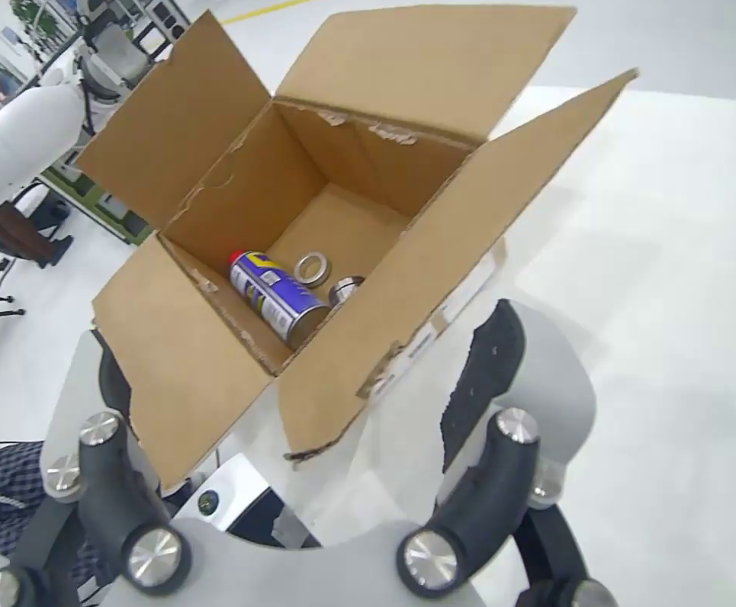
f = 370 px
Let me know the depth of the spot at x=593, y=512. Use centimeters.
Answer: The camera is 29.1 centimeters from the spot at x=593, y=512.
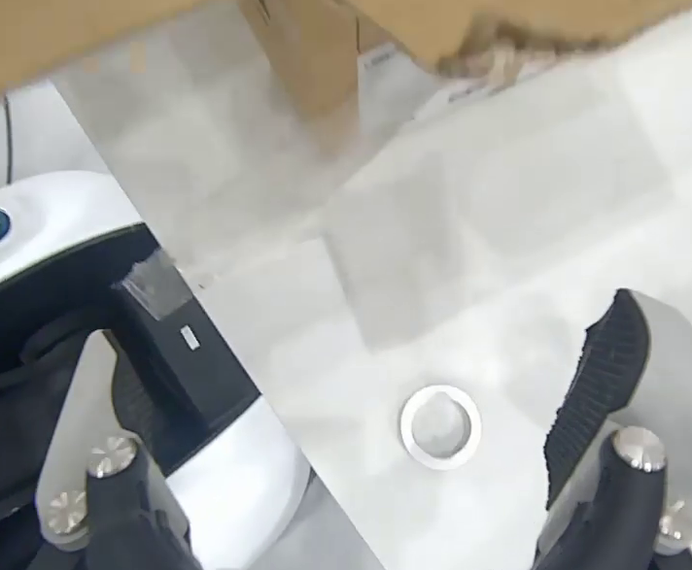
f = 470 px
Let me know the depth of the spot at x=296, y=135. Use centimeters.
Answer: The camera is 32.1 centimeters from the spot at x=296, y=135.
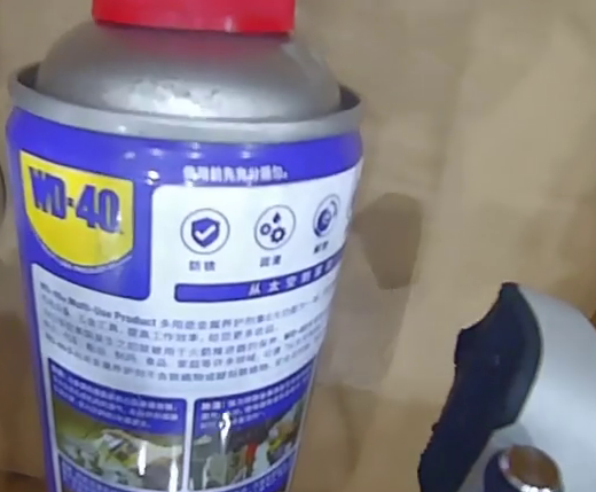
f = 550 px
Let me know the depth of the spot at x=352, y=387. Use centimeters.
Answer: The camera is 17.6 centimeters from the spot at x=352, y=387.
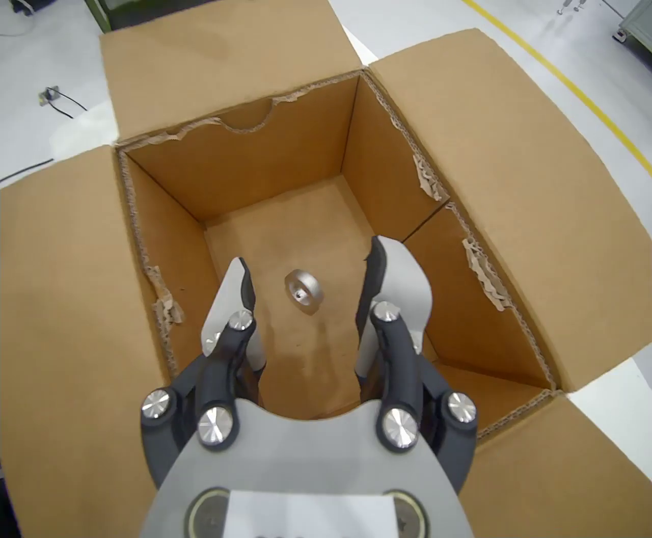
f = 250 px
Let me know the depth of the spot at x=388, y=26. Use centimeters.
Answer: The camera is 145.5 centimeters from the spot at x=388, y=26.
